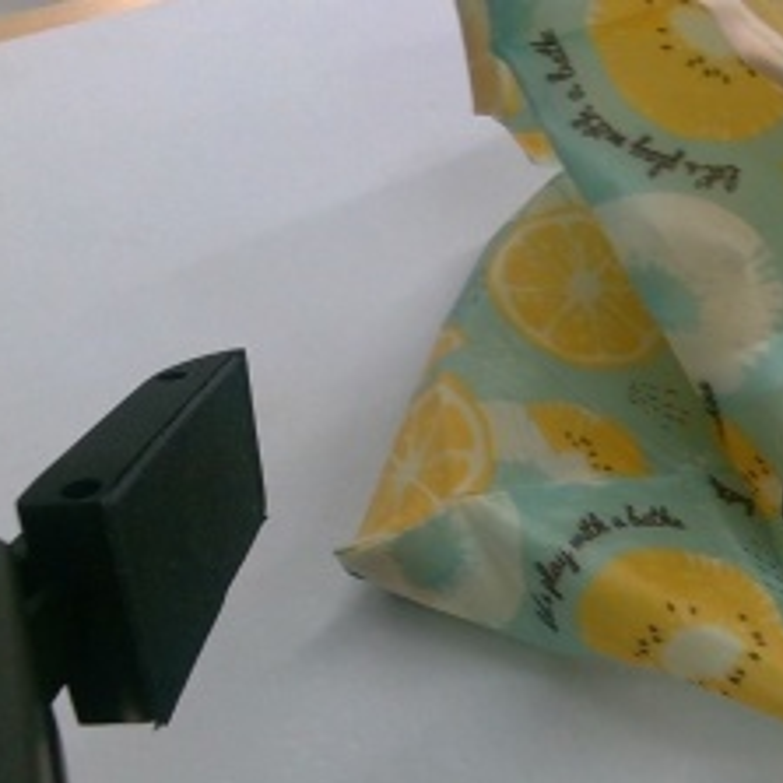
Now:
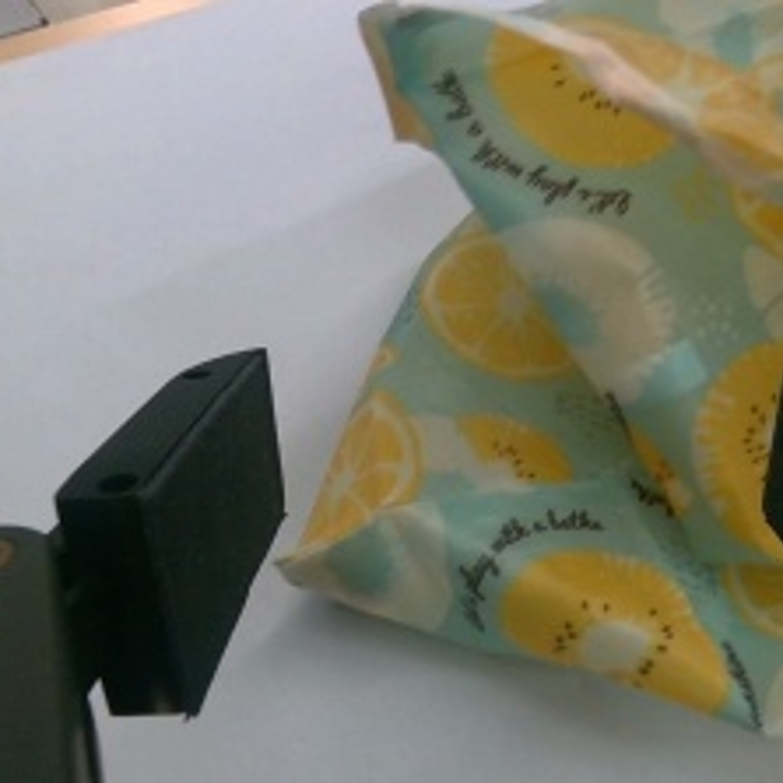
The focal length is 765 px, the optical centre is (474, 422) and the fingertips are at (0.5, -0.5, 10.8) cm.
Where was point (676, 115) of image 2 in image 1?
out of view
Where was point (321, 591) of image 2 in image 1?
[382, 584]
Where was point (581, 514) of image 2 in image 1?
[660, 510]
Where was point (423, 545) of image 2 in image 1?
[496, 539]
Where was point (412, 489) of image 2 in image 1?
[485, 479]
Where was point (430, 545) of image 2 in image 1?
[504, 539]
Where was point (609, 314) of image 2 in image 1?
[712, 297]
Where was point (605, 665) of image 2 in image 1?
[693, 672]
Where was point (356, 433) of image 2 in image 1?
[421, 418]
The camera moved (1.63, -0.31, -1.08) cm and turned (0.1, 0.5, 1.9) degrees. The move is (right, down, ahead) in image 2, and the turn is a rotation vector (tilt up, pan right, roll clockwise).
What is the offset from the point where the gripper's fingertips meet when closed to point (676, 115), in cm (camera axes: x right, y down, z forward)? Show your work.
Match in image 1: out of view, so can't triangulate
Estimated depth ≈ 13.9 cm
Right of the camera = (x - centre x) * depth / focal length = (676 - 474) * 13.9 / 765 = 3.7 cm
Down from the camera = (y - centre y) * depth / focal length = (115 - 422) * 13.9 / 765 = -5.6 cm
From the fingertips = (right, down, depth) - fingertips = (3.7, -5.6, 13.9) - (0.5, -0.5, 10.8) = (3.2, -5.1, 3.1) cm
Between the fingers? no
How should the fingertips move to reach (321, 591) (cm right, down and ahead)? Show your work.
Match in image 1: (382, 584)
Lens distortion: small
Corrected for the turn = (382, 584) rotated by (-0.1, -0.5, -1.9) degrees = (381, 589)
Shift in x = 381 - 321 = 60 px
Pixels from centre = 381 - 474 = -93 px
Depth = (focal length * move right - pixels from centre * move ahead) / shift = (765 * 1.63 - (-93) * (-1.08)) / 60 = (1246.95 - 100.44) / 60 = 1146.51 / 60 = 19.1 cm
Right of the camera = (x - centre x) * depth / focal length = (321 - 474) * 19.1 / 765 = -3.8 cm
Down from the camera = (y - centre y) * depth / focal length = (591 - 422) * 19.1 / 765 = 4.2 cm
From the fingertips = (right, down, depth) - fingertips = (-3.8, 4.2, 19.1) - (0.5, -0.5, 10.8) = (-4.3, 4.7, 8.3) cm
Between the fingers? no
